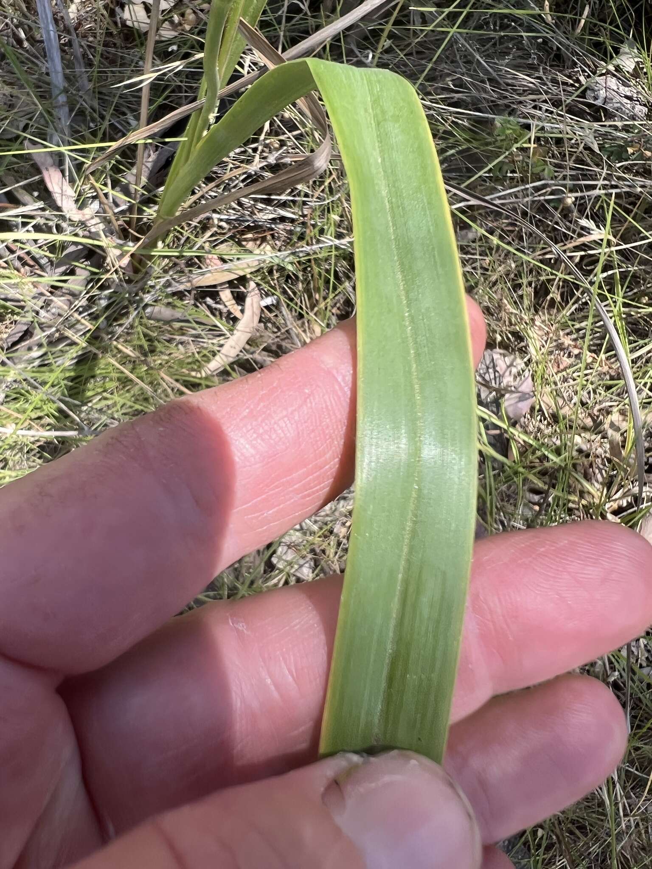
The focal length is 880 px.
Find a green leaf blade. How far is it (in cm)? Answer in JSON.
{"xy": [389, 408], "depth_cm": 12.1}
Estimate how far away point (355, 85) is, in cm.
12.2
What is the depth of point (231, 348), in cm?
17.9
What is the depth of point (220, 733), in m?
0.14
